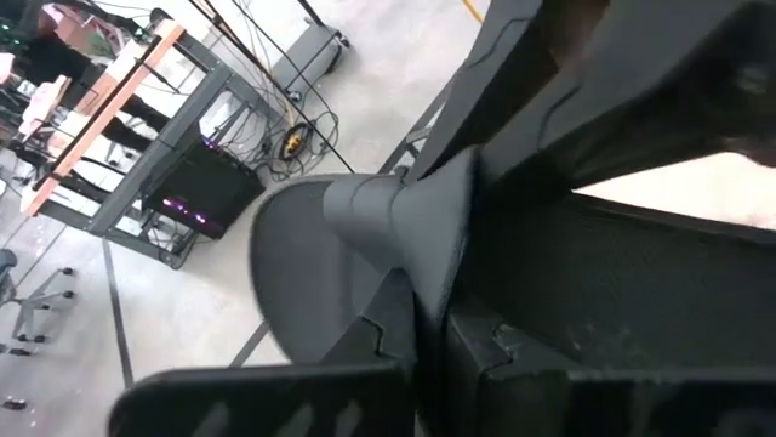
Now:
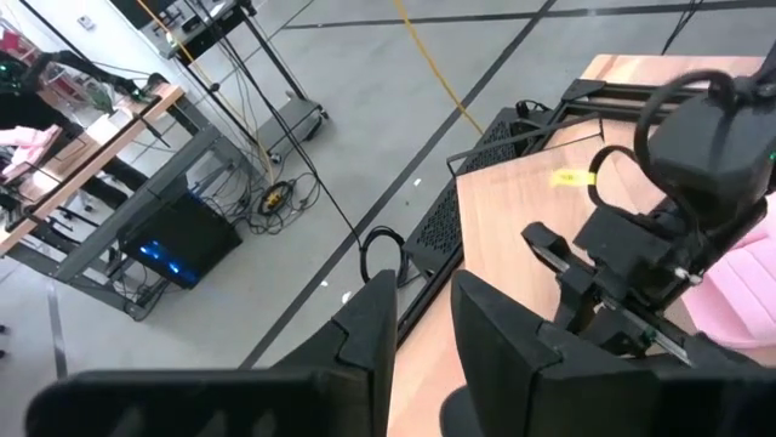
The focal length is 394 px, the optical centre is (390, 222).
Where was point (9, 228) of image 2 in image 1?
[35, 187]
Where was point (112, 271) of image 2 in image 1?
[144, 222]
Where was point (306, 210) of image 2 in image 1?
[326, 154]
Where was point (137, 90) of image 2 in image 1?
[140, 29]
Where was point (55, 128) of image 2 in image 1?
[62, 79]
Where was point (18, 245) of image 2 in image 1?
[48, 202]
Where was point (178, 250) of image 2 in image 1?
[200, 202]
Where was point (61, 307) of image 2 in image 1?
[111, 250]
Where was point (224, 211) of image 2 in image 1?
[244, 158]
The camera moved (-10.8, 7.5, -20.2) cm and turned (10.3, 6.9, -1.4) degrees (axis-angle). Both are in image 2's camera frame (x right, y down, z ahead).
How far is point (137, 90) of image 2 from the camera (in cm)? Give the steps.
Same point in image 1: (140, 29)
Lens distortion: small
Without the rotation = (140, 29) rotated by (-10.3, -6.9, 1.4) degrees = (94, 92)
Parallax in x = 94 - 137 = -43 px
Pixels from centre = 94 - 390 = -296 px
Depth = (focal length × move right - pixels from centre × move ahead) / parallax = (394 × (-10.8) - (-296) × (-20.2)) / (-43) = (-4255.2 - 5979.2) / (-43) = -10234.4 / (-43) = 238.0 cm
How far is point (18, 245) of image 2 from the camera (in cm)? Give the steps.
Same point in image 1: (48, 202)
Lens distortion: small
Without the rotation = (48, 202) rotated by (-10.3, -6.9, 1.4) degrees = (-48, 265)
Parallax in x = -48 - 18 = -66 px
Pixels from centre = -48 - 390 = -438 px
Depth = (focal length × move right - pixels from centre × move ahead) / parallax = (394 × (-10.8) - (-438) × (-20.2)) / (-66) = (-4255.2 - 8847.6) / (-66) = -13102.8 / (-66) = 198.5 cm
